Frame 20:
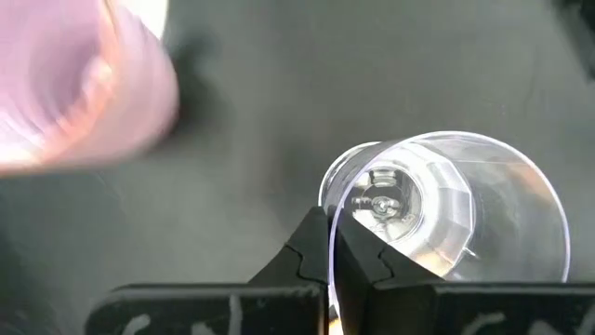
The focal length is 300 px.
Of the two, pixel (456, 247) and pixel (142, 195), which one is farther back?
Pixel (142, 195).

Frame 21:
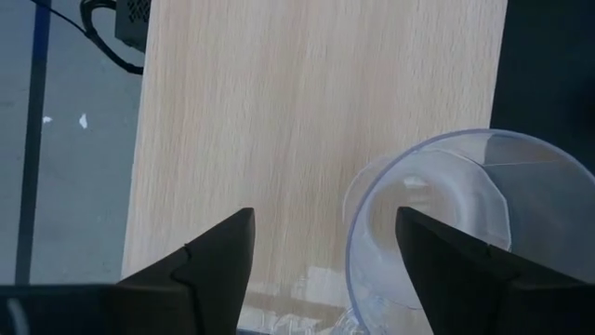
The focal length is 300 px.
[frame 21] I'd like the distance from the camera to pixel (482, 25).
Approx. 15.4 centimetres.

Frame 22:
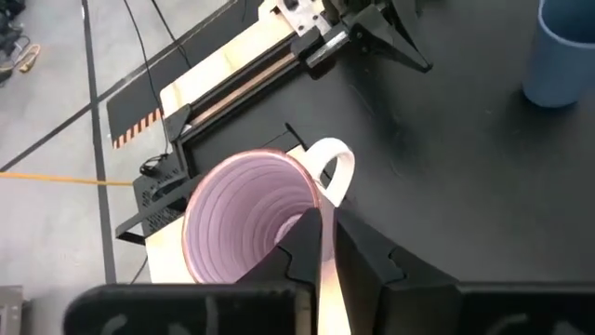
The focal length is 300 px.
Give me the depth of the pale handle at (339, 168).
Approx. 21.7 centimetres.

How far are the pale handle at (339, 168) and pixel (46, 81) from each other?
Approx. 376.0 centimetres.

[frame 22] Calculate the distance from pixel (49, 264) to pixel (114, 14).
Approx. 230.9 centimetres.

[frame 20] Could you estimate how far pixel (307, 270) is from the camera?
Approx. 6.2 centimetres.

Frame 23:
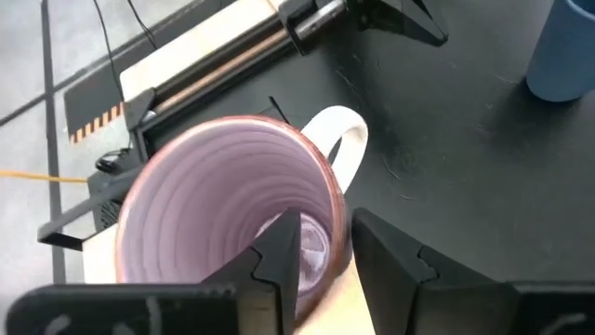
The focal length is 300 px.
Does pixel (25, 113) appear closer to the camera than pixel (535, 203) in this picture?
No.

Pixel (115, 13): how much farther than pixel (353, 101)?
Approx. 198.2 centimetres.

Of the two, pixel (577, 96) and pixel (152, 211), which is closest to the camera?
Pixel (152, 211).

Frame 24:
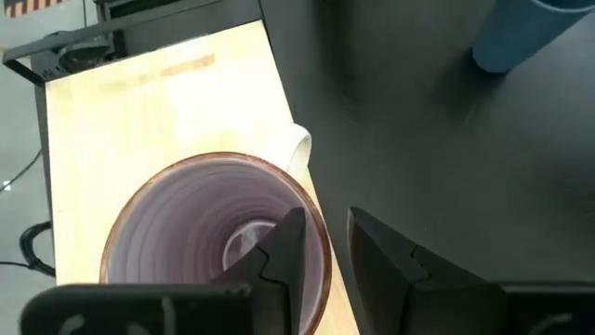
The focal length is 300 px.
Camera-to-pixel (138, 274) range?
Approx. 12.1 centimetres.

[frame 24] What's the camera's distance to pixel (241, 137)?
Approx. 23.7 centimetres.

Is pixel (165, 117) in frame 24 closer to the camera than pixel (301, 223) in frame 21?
No.

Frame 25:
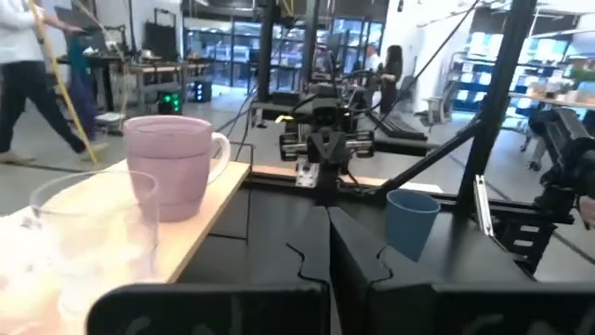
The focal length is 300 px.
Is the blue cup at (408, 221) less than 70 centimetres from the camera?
Yes.

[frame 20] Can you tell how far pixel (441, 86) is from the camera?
Approx. 20.9 centimetres.

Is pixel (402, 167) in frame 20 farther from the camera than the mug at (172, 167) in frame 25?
No.

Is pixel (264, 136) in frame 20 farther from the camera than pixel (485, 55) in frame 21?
Yes.

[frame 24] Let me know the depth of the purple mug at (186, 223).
Approx. 14.3 centimetres.

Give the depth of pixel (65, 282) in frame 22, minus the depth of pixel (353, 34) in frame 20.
160.4 centimetres.

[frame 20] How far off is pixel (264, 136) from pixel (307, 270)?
Approx. 15.2 centimetres.

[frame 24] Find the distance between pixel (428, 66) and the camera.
Approx. 40.4 centimetres.

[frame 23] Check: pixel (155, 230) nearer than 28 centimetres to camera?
Yes.

